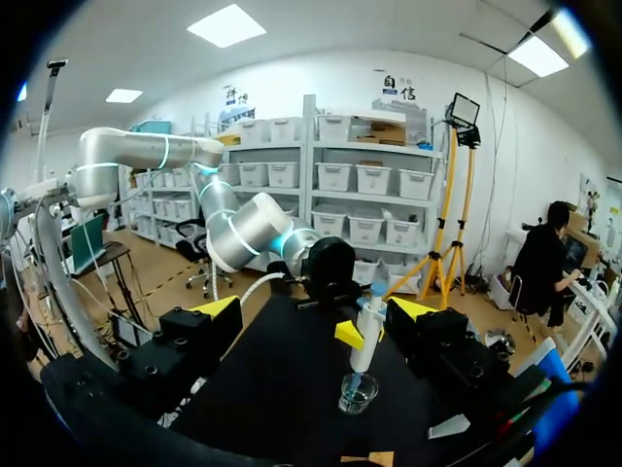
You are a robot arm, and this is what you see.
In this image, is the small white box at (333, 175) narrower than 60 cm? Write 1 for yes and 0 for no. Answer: 1
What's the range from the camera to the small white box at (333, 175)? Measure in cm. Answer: 164.0 cm
